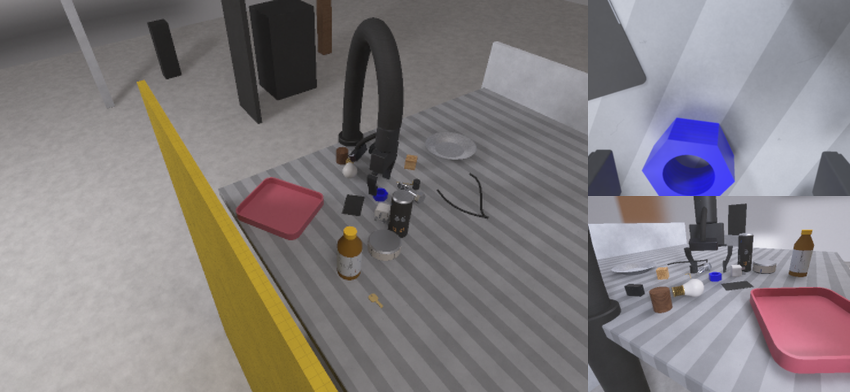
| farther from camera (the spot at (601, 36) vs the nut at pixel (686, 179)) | nut at pixel (686, 179) |
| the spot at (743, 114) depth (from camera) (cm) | 12.4 |
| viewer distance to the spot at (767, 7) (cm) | 10.2 |
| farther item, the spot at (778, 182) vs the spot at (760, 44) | spot at (778, 182) |
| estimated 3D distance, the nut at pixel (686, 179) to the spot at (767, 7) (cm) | 9.5 |
